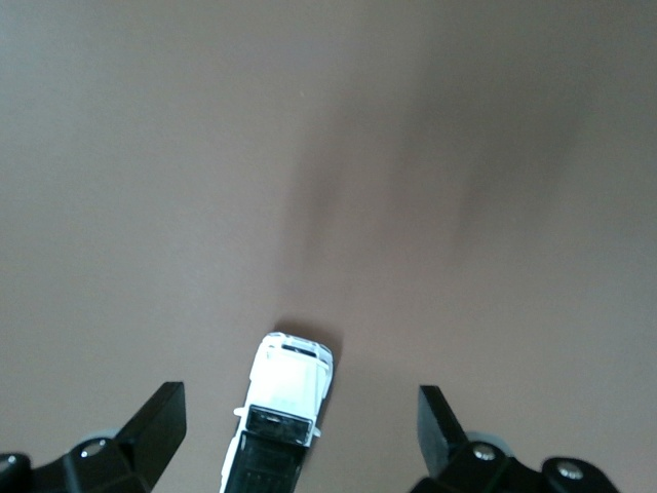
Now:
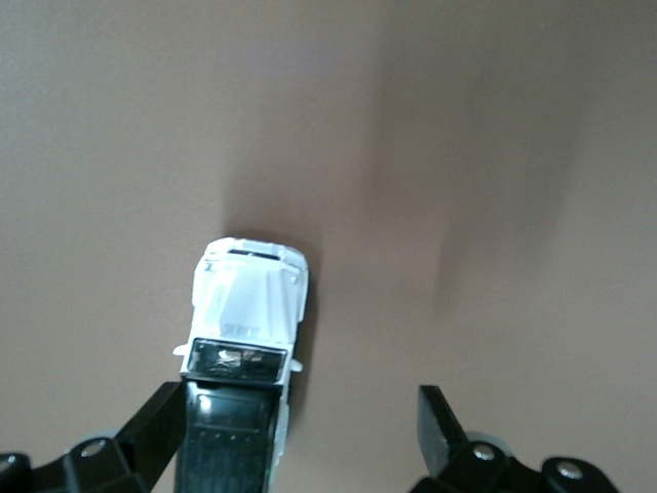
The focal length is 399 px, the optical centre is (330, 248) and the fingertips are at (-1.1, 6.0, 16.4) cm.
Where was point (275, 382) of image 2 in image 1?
[303, 443]
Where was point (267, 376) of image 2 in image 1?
[297, 437]
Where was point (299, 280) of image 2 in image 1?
[327, 373]
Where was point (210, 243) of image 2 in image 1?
[268, 335]
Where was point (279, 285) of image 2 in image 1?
[314, 375]
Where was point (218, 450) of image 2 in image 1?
[258, 486]
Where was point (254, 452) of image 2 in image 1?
[282, 491]
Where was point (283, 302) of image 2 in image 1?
[315, 387]
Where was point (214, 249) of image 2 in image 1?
[271, 342]
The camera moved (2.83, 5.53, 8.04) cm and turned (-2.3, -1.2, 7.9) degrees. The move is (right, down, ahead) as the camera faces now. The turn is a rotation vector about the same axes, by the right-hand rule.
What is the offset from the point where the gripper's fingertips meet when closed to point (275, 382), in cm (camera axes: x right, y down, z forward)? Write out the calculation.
Same point in image 1: (303, 443)
Lens distortion: small
Corrected for the turn = (303, 443) rotated by (2.3, 1.2, -7.9) degrees = (337, 425)
Disparity in x = 337 - 275 = 62 px
Pixels from centre = 337 - 330 = 7 px
Depth = (focal length · move right - pixels from centre · move ahead) / disparity = (399 · 2.83 - 7 · 8.04) / 62 = (1129.17 - 56.28) / 62 = 1072.89 / 62 = 17.3 cm
Right of the camera = (x - centre x) · depth / focal length = (275 - 330) · 17.3 / 399 = -2.4 cm
Down from the camera = (y - centre y) · depth / focal length = (382 - 248) · 17.3 / 399 = 5.8 cm
From the fingertips = (right, down, depth) - fingertips = (-2.4, 5.8, 17.3) - (-1.1, 6.0, 16.4) = (-1.3, -0.2, 0.9) cm
Would the fingertips close on that exact spot? maybe
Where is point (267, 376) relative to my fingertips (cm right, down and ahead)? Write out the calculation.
Same point in image 1: (297, 437)
Lens distortion: small
Corrected for the turn = (297, 437) rotated by (2.3, 1.2, -7.9) degrees = (331, 420)
Disparity in x = 331 - 267 = 64 px
Pixels from centre = 331 - 330 = 1 px
Depth = (focal length · move right - pixels from centre · move ahead) / disparity = (399 · 2.83 - 1 · 8.04) / 64 = (1129.17 - 8.04) / 64 = 1121.13 / 64 = 17.5 cm
Right of the camera = (x - centre x) · depth / focal length = (267 - 330) · 17.5 / 399 = -2.8 cm
Down from the camera = (y - centre y) · depth / focal length = (376 - 248) · 17.5 / 399 = 5.6 cm
From the fingertips = (right, down, depth) - fingertips = (-2.8, 5.6, 17.5) - (-1.1, 6.0, 16.4) = (-1.7, -0.4, 1.1) cm
Would the fingertips close on that exact spot? maybe
